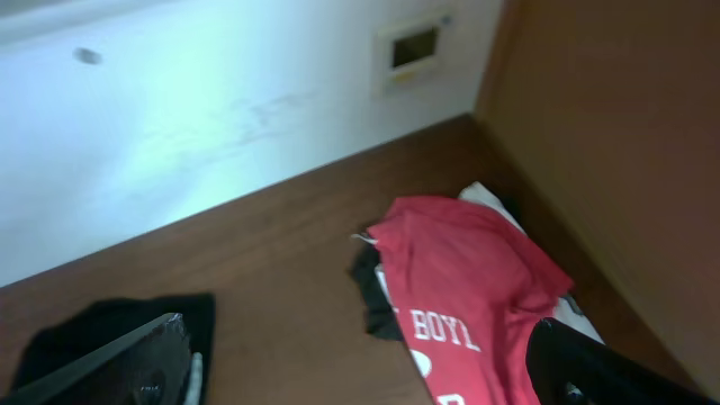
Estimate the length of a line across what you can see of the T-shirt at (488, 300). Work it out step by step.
Real span ~ 24.6 cm
Edges: (393, 300), (557, 300)
Apparent span = 557 - 393 = 164 px
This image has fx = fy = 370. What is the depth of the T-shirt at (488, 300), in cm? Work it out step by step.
Depth = focal length * real span / apparent span = 370 * 24.6 / 164 = 55.5 cm
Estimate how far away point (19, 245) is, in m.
0.549
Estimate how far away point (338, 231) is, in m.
0.647
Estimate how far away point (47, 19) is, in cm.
34.3
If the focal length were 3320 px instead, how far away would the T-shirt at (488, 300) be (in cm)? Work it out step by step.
Depth = focal length * real span / apparent span = 3320 * 24.6 / 164 = 498.0 cm
